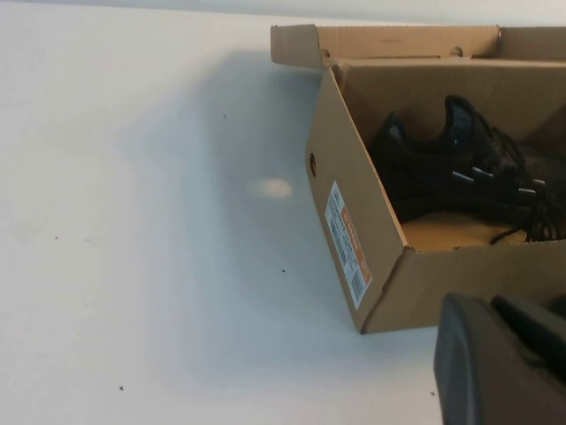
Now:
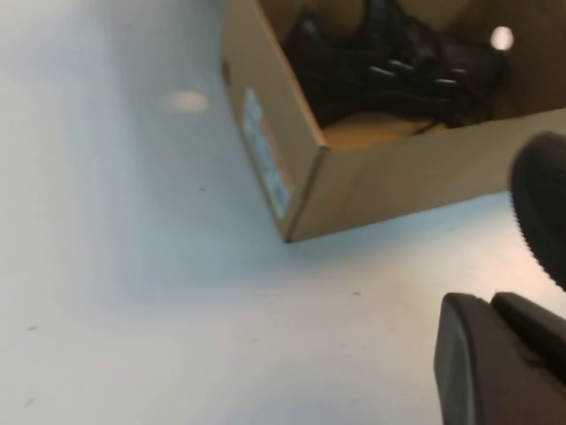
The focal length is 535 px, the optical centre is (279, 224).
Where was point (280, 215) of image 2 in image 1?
[357, 306]
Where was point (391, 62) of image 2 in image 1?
[472, 169]
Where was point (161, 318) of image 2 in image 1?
[232, 395]
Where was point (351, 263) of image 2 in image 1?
[422, 362]
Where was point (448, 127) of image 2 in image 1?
[529, 236]
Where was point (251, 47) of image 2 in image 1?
[341, 147]
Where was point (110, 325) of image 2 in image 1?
[184, 396]
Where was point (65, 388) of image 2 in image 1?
out of view
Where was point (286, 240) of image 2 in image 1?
[361, 331]
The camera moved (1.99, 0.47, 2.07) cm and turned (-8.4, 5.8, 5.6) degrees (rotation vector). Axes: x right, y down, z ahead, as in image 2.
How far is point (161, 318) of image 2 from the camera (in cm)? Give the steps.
Match in image 1: (232, 395)
Lens distortion: small
With the camera's turn undone = (232, 395) rotated by (8.4, -5.8, -5.6) degrees = (192, 320)
Parallax in x = 192 - 161 = 31 px
Pixels from centre = 192 - 279 = -87 px
Depth = (focal length * move right - pixels from centre * move ahead) / parallax = (535 * 1.99 - (-87) * 2.07) / 31 = (1064.65 - (-180.09)) / 31 = 1244.74 / 31 = 40.2 cm
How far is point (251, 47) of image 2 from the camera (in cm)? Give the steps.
Match in image 1: (341, 147)
Lens distortion: small
With the camera's turn undone = (341, 147) rotated by (8.4, -5.8, -5.6) degrees = (276, 62)
Parallax in x = 276 - 251 = 25 px
Pixels from centre = 276 - 279 = -3 px
Depth = (focal length * move right - pixels from centre * move ahead) / parallax = (535 * 1.99 - (-3) * 2.07) / 25 = (1064.65 - (-6.21)) / 25 = 1070.86 / 25 = 42.8 cm
